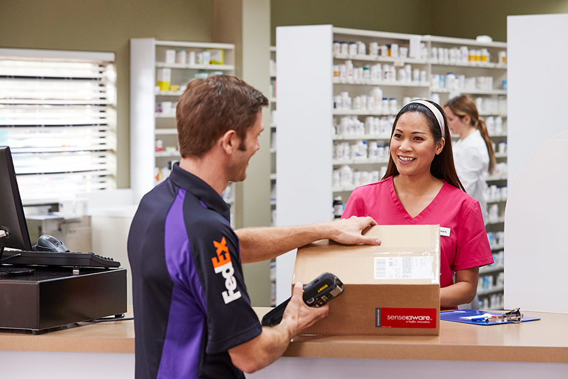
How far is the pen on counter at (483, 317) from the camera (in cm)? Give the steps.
Opposite edges: (466, 317), (499, 318)
Actual size ≈ 8.5 cm
Apparent size = √((499 - 466)² + (318 - 317)²) = 33 px
Focal length ≈ 1250 px
Distance from the camera = focal length · actual size / apparent size = 1250 · 8.5 / 33 = 322.0 cm
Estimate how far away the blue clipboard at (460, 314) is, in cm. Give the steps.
Opposite edges: (440, 312), (540, 319)
Actual size ≈ 26.6 cm
Apparent size = √((540 - 440)² + (319 - 312)²) = 100 px
Distance from the camera = focal length · actual size / apparent size = 1250 · 26.6 / 100 = 332.5 cm
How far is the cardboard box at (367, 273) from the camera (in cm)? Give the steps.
Opposite edges: (292, 280), (439, 279)
Actual size ≈ 36.1 cm
Apparent size = √((439 - 292)² + (280 - 279)²) = 147 px
Distance from the camera = focal length · actual size / apparent size = 1250 · 36.1 / 147 = 307.0 cm
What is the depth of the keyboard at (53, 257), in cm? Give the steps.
Opposite edges: (1, 259), (120, 262)
Actual size ≈ 31.6 cm
Apparent size = √((120 - 1)² + (262 - 259)²) = 119 px
Distance from the camera = focal length · actual size / apparent size = 1250 · 31.6 / 119 = 331.9 cm
